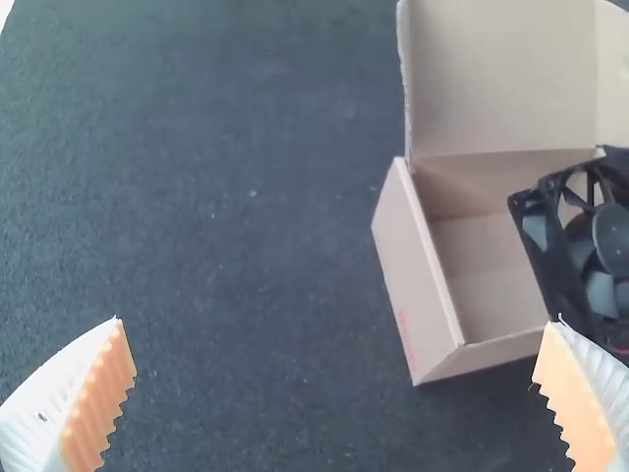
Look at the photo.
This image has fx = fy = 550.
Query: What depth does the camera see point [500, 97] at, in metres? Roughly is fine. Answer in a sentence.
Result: The depth at point [500, 97] is 0.33 m.
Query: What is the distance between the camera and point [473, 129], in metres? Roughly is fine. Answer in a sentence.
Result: The distance from the camera to point [473, 129] is 0.33 m.
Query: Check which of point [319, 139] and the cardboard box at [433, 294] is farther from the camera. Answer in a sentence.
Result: Comparing how far point [319, 139] and the cardboard box at [433, 294] are from the camera, the farther is point [319, 139].
